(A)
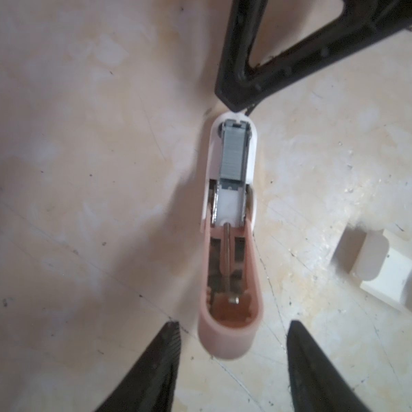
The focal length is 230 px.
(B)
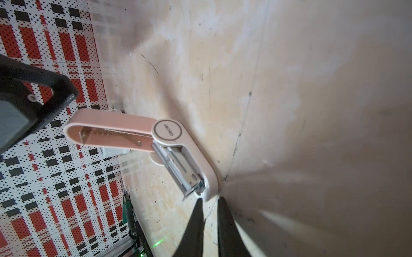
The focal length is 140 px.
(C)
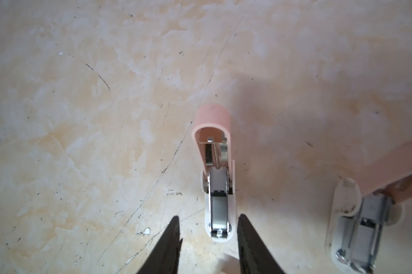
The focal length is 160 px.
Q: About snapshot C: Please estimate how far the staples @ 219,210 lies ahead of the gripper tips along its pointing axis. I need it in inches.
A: 1.1 inches
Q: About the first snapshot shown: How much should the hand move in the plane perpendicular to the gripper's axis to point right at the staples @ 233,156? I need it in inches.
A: 0.1 inches to the right, 2.0 inches up
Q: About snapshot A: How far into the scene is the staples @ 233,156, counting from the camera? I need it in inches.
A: 5.1 inches
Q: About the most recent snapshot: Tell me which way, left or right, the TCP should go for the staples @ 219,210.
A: right
